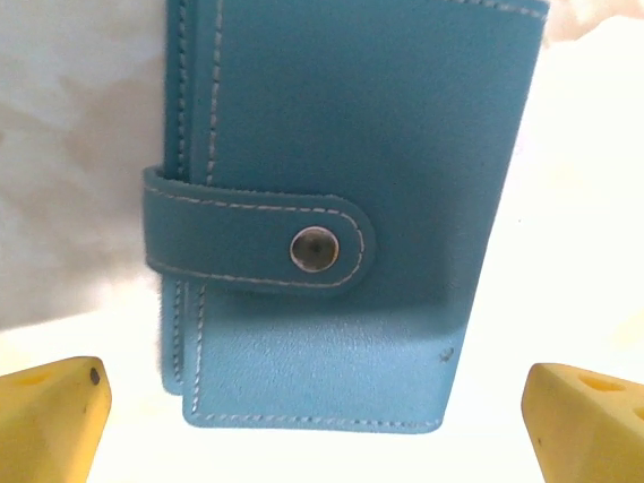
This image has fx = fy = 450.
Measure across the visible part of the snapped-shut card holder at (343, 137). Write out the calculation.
Physical size ≈ 7.6 cm
Opposite edges: (145, 171), (489, 232)
Size in the image = √((489 - 145)² + (232 - 171)²) = 349 px
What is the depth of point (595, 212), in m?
0.134
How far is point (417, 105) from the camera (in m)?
0.088
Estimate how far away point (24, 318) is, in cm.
10.7
